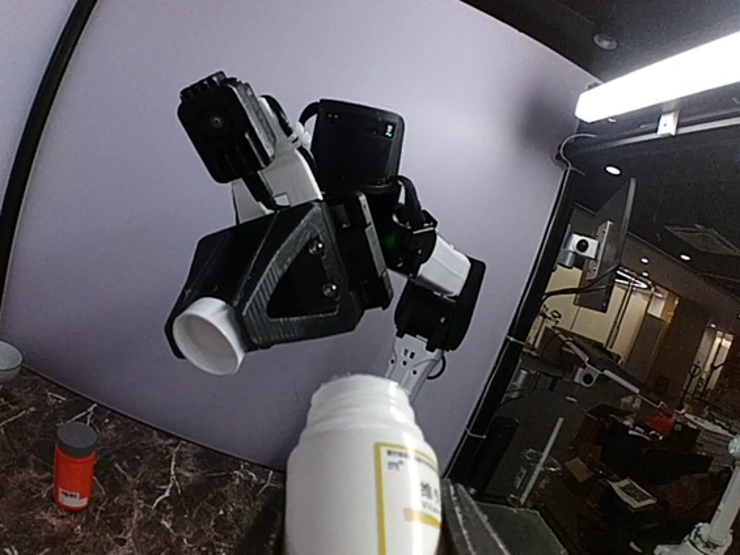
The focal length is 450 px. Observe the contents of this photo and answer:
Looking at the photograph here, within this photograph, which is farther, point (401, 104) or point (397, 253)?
point (401, 104)

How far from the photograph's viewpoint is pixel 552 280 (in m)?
0.814

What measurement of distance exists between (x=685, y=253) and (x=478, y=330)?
4.647 m

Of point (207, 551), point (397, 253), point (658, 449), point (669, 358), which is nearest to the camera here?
point (397, 253)

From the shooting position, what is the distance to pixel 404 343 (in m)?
0.586

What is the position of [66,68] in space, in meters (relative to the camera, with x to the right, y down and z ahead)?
(-0.593, -0.407, 0.672)

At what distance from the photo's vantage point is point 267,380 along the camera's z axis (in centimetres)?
79.2

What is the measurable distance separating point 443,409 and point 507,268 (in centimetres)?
29.4

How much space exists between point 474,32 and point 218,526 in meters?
0.931

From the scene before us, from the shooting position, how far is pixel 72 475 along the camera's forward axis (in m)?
0.422

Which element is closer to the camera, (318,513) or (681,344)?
(318,513)

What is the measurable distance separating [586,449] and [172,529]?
3.705 meters

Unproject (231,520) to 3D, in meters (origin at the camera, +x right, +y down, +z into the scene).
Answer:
(-0.198, 0.352, 0.564)

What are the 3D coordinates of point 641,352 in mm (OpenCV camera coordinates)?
(2892, 811, 4158)

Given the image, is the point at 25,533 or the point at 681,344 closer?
the point at 25,533

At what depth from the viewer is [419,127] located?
760 millimetres

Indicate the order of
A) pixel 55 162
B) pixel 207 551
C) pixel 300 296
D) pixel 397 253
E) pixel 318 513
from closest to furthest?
1. pixel 318 513
2. pixel 300 296
3. pixel 397 253
4. pixel 207 551
5. pixel 55 162

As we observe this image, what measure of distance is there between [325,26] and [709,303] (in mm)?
5315

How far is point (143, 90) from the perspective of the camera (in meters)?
0.698

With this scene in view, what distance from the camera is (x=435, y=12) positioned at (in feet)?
2.401

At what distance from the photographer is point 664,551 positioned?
2.345ft

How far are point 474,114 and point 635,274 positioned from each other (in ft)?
14.227

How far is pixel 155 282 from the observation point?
74.7cm
